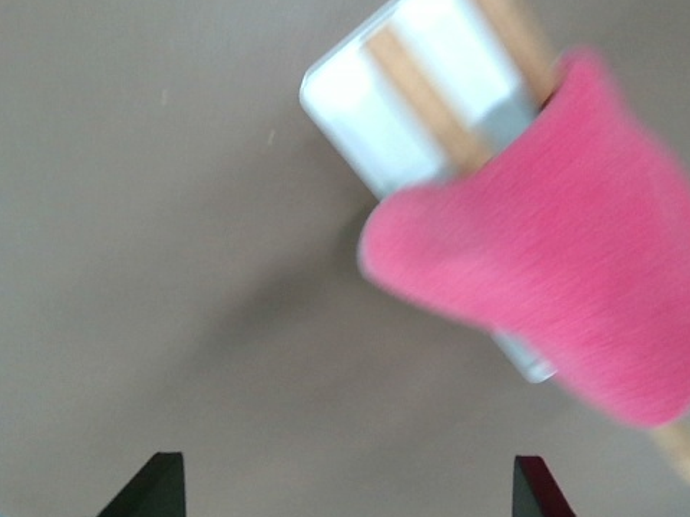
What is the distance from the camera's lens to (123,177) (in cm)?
29.6

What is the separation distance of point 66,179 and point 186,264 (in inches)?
2.87

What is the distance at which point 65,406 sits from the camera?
340mm

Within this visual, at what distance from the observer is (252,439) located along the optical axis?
1.168ft

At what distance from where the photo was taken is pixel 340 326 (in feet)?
1.092

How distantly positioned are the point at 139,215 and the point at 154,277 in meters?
0.036

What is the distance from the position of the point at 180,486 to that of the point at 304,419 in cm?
20.7

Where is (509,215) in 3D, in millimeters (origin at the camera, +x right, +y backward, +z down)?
(58, -192, -15)

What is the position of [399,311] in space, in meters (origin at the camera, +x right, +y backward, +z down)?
(0.033, -0.332, 0.032)

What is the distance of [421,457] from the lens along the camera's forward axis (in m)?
0.369

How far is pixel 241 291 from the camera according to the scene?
1.055ft

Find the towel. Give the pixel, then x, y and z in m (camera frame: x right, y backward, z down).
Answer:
(571, 264), at (0.081, -0.193, 0.002)

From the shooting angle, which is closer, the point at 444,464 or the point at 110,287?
the point at 110,287

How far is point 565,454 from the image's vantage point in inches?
14.85

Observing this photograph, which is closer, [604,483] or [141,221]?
[141,221]

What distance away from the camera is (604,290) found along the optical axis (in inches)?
7.72

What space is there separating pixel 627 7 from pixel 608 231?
0.161 metres

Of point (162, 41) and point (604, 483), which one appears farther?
point (604, 483)
